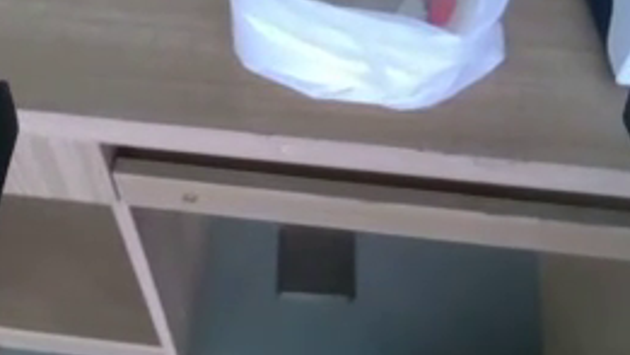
- How much distance separates the camera from point (254,298)?
Options: 221.4 cm | 112.5 cm
- 112.5 cm
- Compared with point (63,13), is point (273,276) farther from the camera?
Options: Yes | No
- Yes
- Estimate depth: point (276,228).
Options: 59.4 cm | 118.3 cm
- 118.3 cm
- Give the depth of point (63,228) relative to the camera.
Options: 102.2 cm | 213.2 cm
- 102.2 cm
